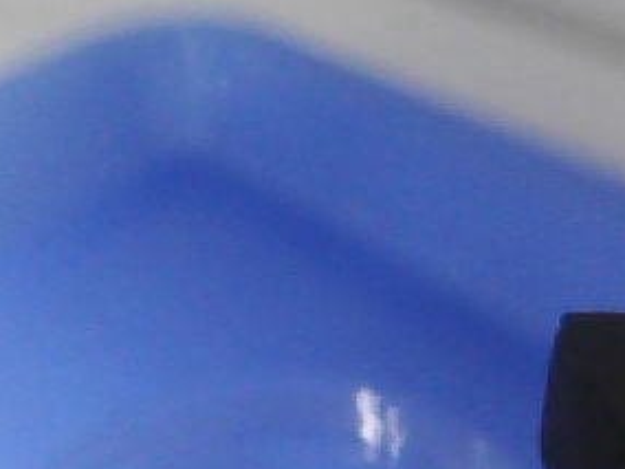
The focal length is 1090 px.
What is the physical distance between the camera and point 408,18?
37.7cm

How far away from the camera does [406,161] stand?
246mm

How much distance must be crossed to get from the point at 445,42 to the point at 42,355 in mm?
184

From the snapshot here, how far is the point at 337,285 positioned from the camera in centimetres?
25.3

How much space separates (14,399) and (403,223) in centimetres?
9.4

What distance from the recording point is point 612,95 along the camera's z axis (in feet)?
1.081

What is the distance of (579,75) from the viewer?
13.23 inches

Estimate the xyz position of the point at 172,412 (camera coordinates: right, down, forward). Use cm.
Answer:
(-2.9, 3.7, 23.4)

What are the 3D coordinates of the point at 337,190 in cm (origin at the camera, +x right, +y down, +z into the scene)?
(0.6, -1.0, 26.0)

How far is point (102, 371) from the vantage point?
24.3cm

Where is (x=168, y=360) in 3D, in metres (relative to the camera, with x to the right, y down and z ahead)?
(-0.032, 0.028, 0.244)

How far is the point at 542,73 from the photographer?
34.0 centimetres

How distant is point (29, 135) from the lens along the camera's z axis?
25.2cm

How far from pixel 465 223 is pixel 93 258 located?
89mm

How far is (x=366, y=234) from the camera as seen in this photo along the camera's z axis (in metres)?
0.259

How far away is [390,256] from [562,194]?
0.045 metres

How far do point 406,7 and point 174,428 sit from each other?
202mm

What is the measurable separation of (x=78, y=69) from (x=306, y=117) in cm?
5.7
